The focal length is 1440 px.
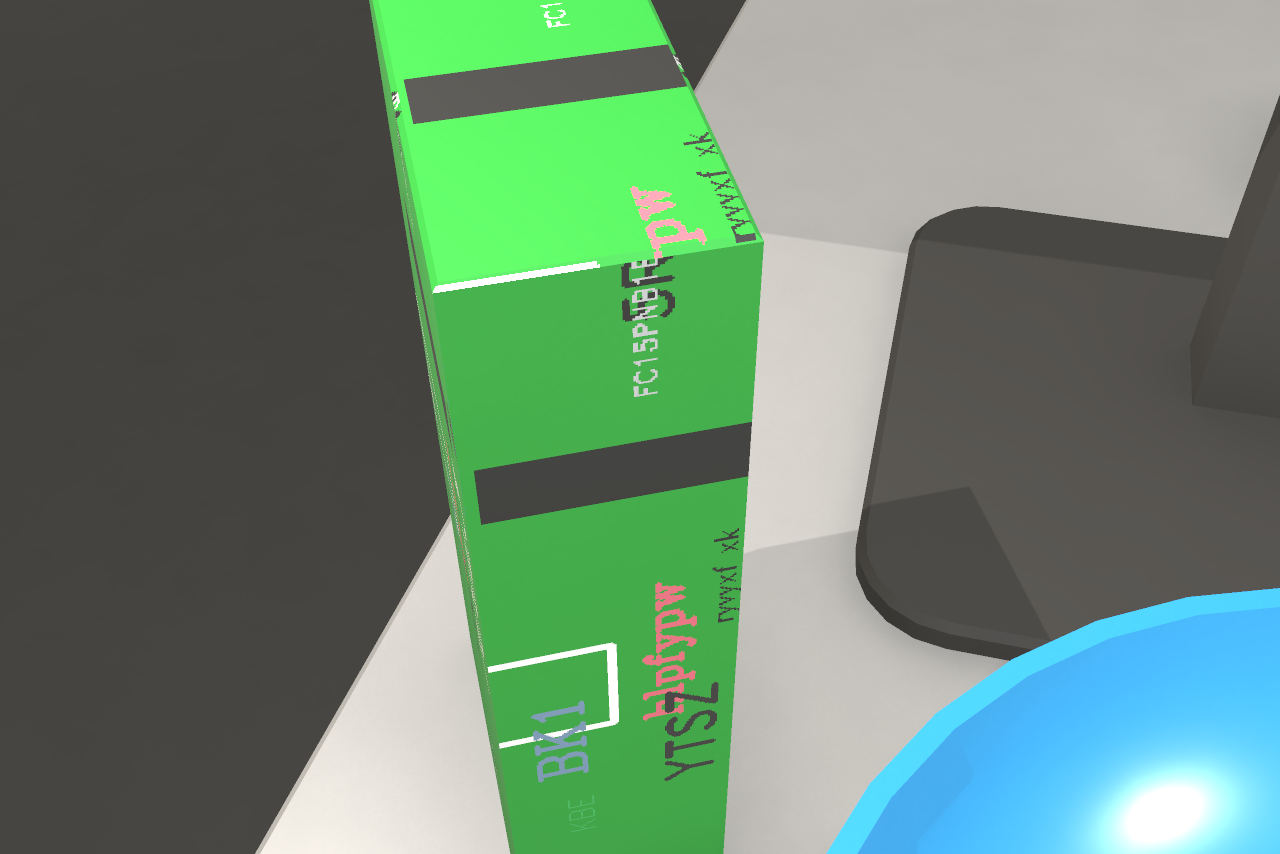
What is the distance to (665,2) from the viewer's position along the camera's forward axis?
2056 millimetres

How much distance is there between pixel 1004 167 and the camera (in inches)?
19.18

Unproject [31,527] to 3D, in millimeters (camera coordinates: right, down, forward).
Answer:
(-583, 96, 1383)

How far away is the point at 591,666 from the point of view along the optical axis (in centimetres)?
21.9

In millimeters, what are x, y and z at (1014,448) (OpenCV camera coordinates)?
(99, 6, 383)

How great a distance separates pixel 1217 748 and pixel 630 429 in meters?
0.090

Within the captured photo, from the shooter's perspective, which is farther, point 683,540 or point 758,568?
point 758,568

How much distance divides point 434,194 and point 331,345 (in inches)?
55.96

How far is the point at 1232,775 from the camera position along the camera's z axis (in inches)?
7.59

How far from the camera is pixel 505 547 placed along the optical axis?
0.195 metres

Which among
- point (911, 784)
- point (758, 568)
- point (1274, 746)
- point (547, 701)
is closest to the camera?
point (911, 784)

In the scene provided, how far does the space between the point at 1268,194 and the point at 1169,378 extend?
7.0cm

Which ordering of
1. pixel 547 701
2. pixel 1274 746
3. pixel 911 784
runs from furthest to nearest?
pixel 547 701 > pixel 1274 746 > pixel 911 784

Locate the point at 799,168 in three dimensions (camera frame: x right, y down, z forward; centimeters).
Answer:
(5.4, -8.7, 48.8)

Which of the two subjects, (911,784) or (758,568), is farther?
(758,568)

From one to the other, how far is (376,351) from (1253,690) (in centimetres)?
141.2

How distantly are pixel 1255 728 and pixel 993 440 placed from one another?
0.196 meters

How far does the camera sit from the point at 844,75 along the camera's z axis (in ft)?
1.730

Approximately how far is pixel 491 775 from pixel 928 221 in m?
0.228

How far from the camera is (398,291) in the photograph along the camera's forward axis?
5.316 ft

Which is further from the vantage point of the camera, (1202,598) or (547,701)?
(547,701)

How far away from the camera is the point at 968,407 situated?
39.4 cm

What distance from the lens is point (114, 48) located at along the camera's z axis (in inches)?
78.10
